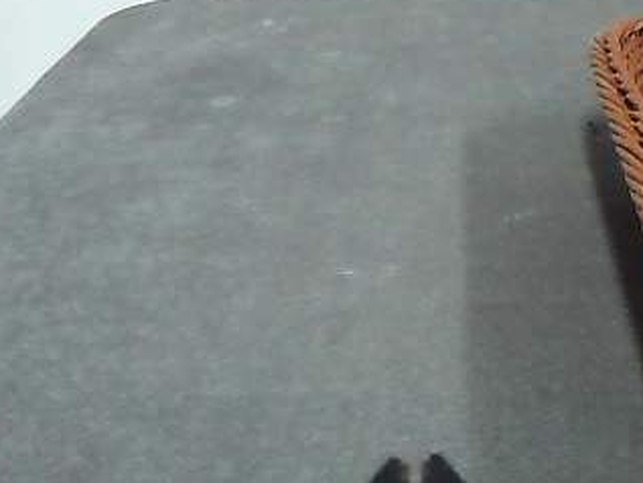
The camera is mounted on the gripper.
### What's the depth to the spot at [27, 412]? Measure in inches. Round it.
Looks like 13 inches.

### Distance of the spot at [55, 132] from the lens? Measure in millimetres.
Roughly 542 millimetres.

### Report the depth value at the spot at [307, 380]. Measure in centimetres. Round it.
I'd estimate 32 centimetres.

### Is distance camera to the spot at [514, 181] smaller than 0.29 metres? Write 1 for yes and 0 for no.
0

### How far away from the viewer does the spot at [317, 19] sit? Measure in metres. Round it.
It's about 0.67 metres away.

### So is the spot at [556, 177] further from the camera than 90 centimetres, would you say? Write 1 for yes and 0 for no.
0

